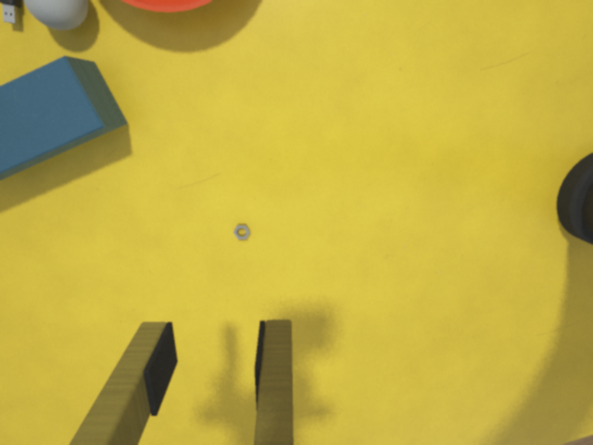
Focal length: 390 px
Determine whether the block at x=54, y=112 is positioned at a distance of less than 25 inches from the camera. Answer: Yes
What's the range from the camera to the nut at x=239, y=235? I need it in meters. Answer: 0.349 meters
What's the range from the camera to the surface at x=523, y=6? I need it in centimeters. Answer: 30.6 centimeters
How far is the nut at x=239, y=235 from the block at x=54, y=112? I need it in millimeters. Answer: 167 millimeters
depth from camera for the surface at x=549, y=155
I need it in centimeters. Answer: 34.4 centimeters
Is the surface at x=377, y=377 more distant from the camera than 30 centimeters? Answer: Yes
